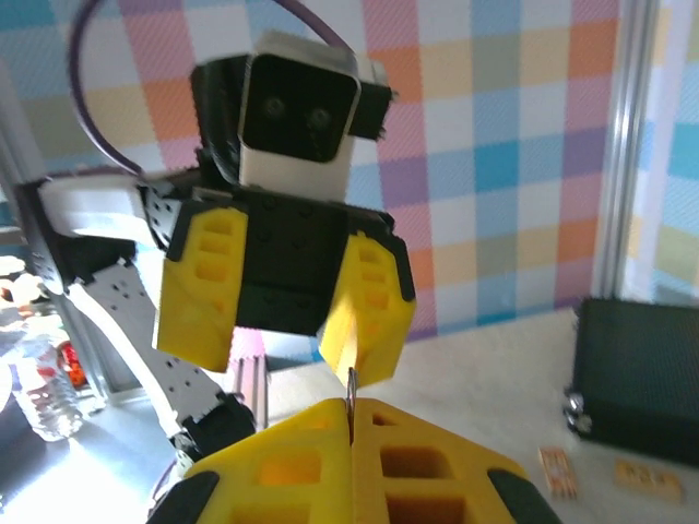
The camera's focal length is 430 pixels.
Q: Please tell me the depth of the point at (675,480) as seen from the camera.
A: 47.8 cm
Q: In terms of distance to the camera, which is greater: the point at (502,105) or the point at (316,320)?
A: The point at (502,105)
Q: What's the camera's distance to the point at (518,372)?
A: 69.7 cm
Q: The point at (353,311) further away than the point at (436,476)? (yes/no)
A: Yes
